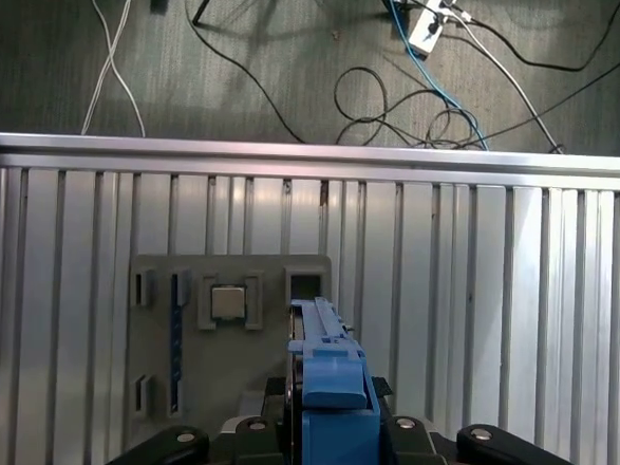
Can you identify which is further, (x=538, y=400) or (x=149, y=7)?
(x=149, y=7)

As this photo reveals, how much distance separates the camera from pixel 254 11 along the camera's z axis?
129.1cm

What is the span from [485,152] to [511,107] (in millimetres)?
1038

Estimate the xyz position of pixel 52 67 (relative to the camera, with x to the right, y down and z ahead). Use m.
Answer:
(-0.802, -0.515, 1.269)

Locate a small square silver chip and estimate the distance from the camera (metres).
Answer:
[226,301], 0.418 metres

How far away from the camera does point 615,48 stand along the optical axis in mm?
1360

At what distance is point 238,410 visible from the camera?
0.420 metres

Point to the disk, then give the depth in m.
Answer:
(325, 383), 0.119 m

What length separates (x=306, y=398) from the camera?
0.116 meters

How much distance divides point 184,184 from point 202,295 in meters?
0.119

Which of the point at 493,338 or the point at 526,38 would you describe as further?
the point at 526,38

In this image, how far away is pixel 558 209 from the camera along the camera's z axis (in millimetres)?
461

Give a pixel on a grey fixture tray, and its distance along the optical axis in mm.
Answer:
(156, 347), 425 mm

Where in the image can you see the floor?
(405, 94)

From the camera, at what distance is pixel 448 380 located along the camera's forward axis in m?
0.449

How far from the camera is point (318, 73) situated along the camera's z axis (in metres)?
1.303

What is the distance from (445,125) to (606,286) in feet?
3.135

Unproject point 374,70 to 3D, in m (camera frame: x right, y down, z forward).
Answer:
(0.200, -0.505, 1.312)

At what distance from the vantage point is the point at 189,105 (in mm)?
1284

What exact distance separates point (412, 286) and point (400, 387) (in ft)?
0.352
